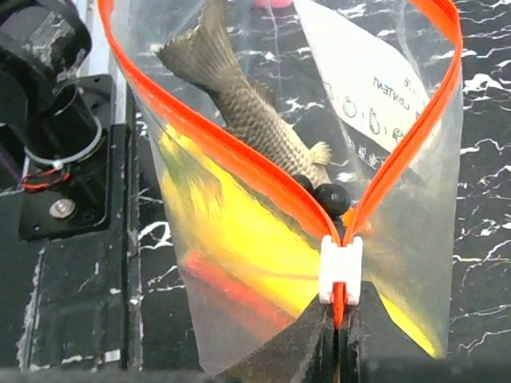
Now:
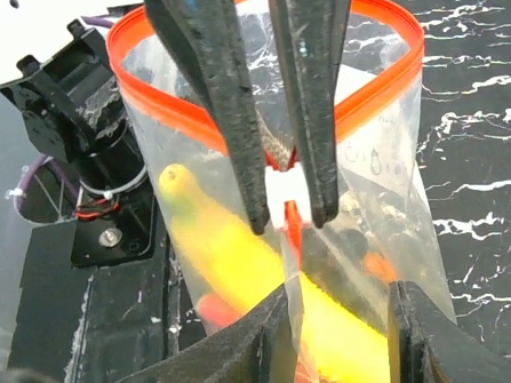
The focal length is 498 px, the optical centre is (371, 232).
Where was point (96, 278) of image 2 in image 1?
[48, 251]
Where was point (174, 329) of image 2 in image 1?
[135, 301]
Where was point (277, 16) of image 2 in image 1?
moved
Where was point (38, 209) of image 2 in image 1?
out of view
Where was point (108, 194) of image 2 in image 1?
[57, 164]
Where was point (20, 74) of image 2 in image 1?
out of view
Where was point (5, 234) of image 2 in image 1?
out of view
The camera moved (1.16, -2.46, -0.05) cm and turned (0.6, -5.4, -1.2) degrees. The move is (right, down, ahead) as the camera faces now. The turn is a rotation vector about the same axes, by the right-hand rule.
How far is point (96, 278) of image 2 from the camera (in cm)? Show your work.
In image 1: (48, 251)
Lens distortion: small
Without the rotation = (48, 251) rotated by (-0.6, 5.4, 1.2) degrees = (111, 249)
Shift in y = 249 − 278 = -29 px
Pixels from centre = 249 − 232 = 17 px
Depth = (focal length × move down − pixels from centre × move ahead) / shift = (498 × (-2.46) − 17 × (-0.05)) / (-29) = (-1225.08 − (-0.85)) / (-29) = -1224.23 / (-29) = 42.2 cm
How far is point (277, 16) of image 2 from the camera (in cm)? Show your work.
In image 1: it moved, so can't triangulate
Estimated depth ≈ 9.8 cm
